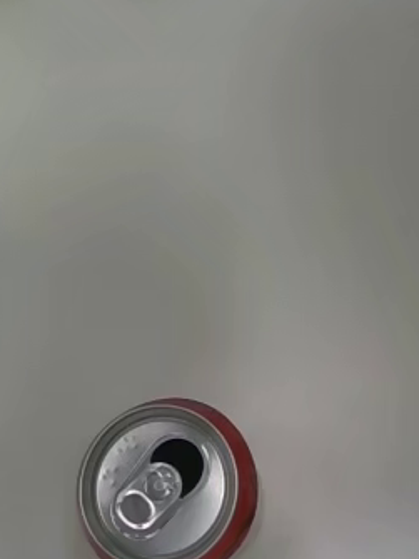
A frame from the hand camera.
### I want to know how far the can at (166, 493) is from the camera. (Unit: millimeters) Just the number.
226

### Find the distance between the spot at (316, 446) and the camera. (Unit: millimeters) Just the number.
351

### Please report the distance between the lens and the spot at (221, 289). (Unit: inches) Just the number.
15.4

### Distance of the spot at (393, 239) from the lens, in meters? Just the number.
0.392

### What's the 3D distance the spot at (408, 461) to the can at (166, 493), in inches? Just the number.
6.7

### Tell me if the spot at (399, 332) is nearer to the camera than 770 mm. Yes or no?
yes

